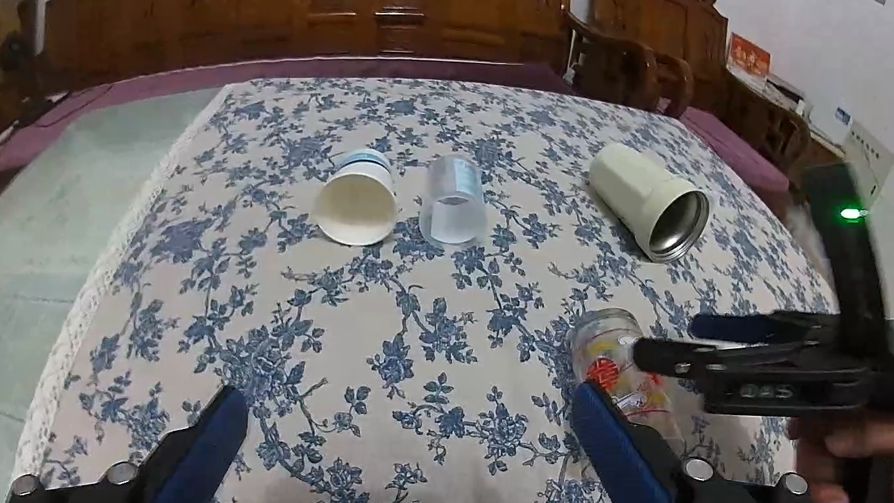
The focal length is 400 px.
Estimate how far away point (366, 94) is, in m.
0.618
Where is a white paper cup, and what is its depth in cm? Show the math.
Location: (357, 207)
Endpoints: (325, 184), (397, 212)
Span in pixels = sqrt((397 - 325)^2 + (212 - 184)^2) = 77 px
Actual span: about 6.5 cm
Depth = focal length * actual span / span in pixels = 400 * 6.5 / 77 = 33.8 cm
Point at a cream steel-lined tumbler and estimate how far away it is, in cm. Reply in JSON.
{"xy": [652, 207], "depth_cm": 33.5}
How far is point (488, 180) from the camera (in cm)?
45.0
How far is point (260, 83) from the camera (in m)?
0.653
